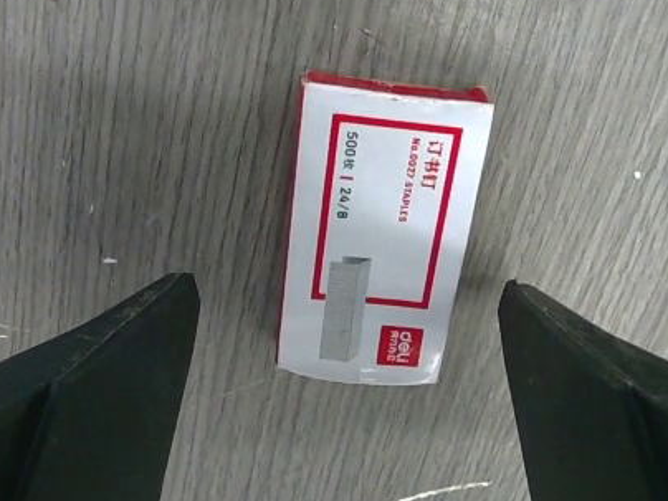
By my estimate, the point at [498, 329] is 16.3 centimeters from the camera.
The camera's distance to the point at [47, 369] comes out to 9.1 centimeters.
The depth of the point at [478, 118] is 12.9 centimeters.
